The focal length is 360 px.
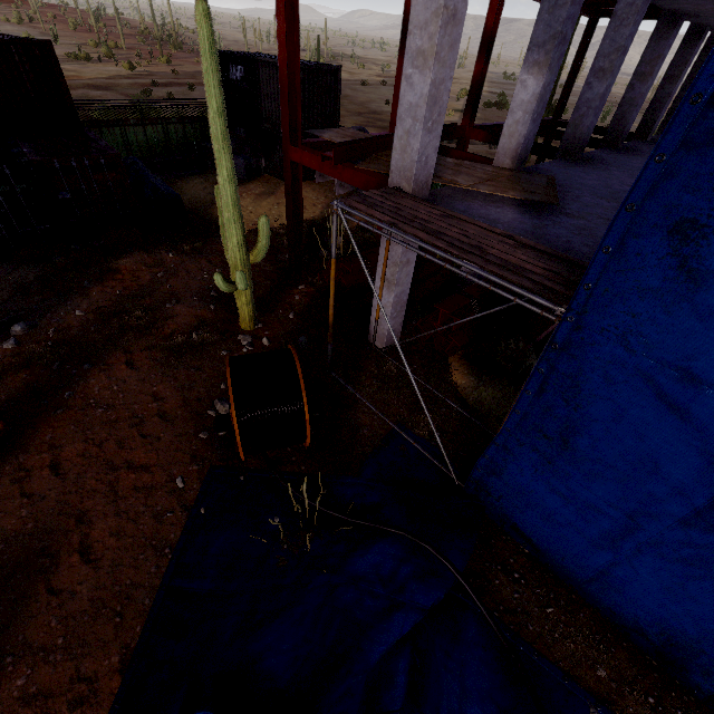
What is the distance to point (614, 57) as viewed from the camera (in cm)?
972

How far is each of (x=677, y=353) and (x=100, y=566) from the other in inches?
302

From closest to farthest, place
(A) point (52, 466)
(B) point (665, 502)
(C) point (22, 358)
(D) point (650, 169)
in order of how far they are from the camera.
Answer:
(D) point (650, 169) → (B) point (665, 502) → (A) point (52, 466) → (C) point (22, 358)

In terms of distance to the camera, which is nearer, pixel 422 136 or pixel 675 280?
pixel 675 280

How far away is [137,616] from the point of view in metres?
4.85

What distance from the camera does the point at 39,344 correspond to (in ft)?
28.2

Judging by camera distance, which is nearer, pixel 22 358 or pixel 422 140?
pixel 422 140

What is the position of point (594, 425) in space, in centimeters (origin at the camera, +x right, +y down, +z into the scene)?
(278, 80, 419)

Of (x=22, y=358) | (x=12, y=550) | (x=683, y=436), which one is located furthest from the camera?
(x=22, y=358)

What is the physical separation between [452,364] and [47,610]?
28.3 feet

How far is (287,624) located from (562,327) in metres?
5.20

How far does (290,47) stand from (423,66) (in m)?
4.12

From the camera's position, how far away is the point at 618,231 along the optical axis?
3.26m

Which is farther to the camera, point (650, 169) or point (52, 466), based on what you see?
point (52, 466)

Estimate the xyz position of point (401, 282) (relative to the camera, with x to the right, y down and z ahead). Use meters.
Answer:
(1.02, -1.71, 8.25)

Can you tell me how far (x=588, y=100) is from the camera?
1048cm

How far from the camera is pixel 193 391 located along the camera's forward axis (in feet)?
25.9

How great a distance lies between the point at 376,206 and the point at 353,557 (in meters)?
5.54

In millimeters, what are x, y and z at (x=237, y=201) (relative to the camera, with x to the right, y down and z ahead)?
(-2508, -3254, 7465)

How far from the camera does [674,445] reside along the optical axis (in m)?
3.65

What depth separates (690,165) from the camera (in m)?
2.76

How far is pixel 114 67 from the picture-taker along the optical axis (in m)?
64.6

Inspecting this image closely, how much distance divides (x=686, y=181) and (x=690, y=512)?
10.9 ft
